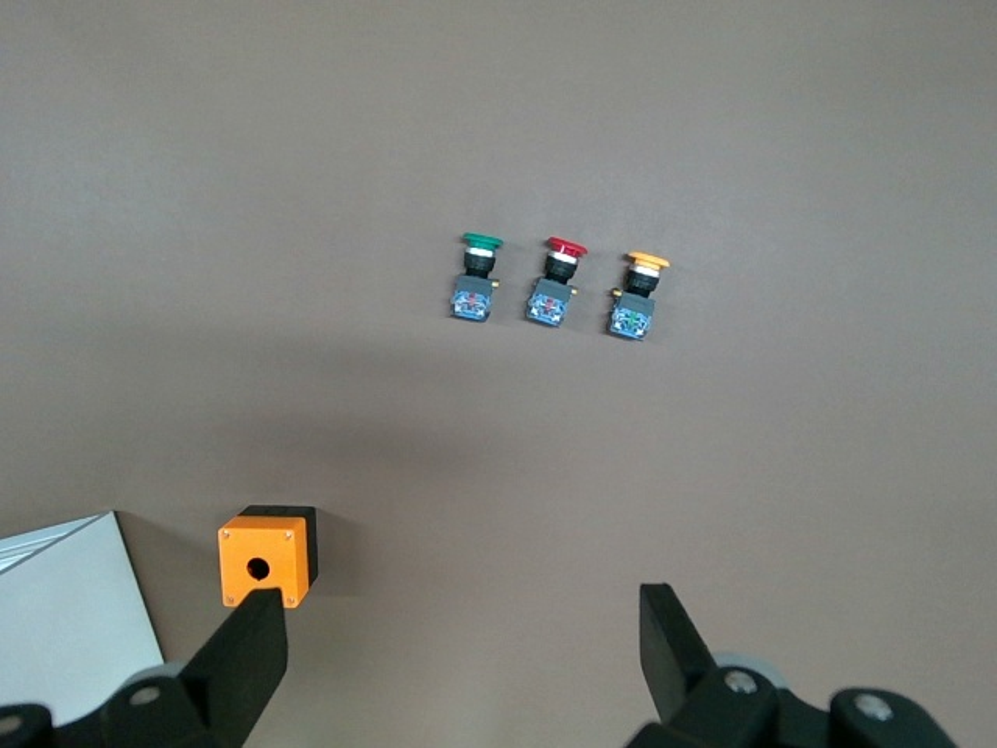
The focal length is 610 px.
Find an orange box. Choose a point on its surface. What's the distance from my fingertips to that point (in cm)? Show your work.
Where the fingertips would meet: pixel (462, 596), depth ≈ 16.4 cm
Orange box: pixel (260, 549), depth ≈ 55.9 cm
Ahead = object depth − fingertip depth = 55.9 − 16.4 = 39.5 cm
Right of the fingertips ≈ -21.4 cm
Down from the fingertips ≈ 10.1 cm
Total distance = √(ahead² + right² + down²) = √(39.5² + (-21.4)² + 10.1²) = 46.0 cm
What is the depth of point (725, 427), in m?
0.593
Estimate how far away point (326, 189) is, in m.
0.570
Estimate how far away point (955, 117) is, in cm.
54.4
